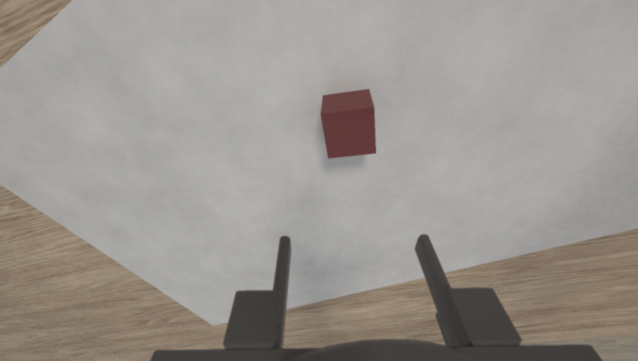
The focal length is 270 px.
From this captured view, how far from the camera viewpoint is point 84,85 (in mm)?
220

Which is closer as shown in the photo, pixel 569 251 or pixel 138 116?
pixel 138 116

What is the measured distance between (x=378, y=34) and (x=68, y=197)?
35.3 cm

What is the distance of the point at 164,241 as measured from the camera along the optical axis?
33.6 centimetres

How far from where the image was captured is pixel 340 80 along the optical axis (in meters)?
0.21

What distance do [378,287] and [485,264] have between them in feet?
0.45

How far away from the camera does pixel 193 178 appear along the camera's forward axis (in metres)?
0.27

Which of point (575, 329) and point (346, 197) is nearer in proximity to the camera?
point (346, 197)

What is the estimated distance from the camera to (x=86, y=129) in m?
0.24

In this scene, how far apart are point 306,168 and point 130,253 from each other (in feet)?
0.89

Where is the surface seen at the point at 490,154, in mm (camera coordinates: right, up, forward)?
(150, 23, 239)

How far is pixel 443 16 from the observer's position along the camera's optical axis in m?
0.18

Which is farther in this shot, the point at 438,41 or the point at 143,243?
the point at 143,243

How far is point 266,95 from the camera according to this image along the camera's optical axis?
0.22m

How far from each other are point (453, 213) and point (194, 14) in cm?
28.5

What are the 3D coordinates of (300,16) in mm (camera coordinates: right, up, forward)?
(-12, 110, 183)

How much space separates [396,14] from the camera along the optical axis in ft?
0.59

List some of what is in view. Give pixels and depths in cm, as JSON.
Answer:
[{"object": "cube", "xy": [348, 123], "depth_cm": 18.9}]
